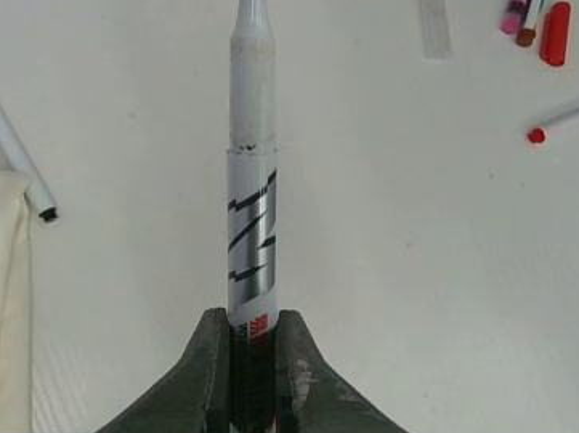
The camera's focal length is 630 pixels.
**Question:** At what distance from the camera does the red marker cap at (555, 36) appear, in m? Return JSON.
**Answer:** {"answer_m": 0.390}

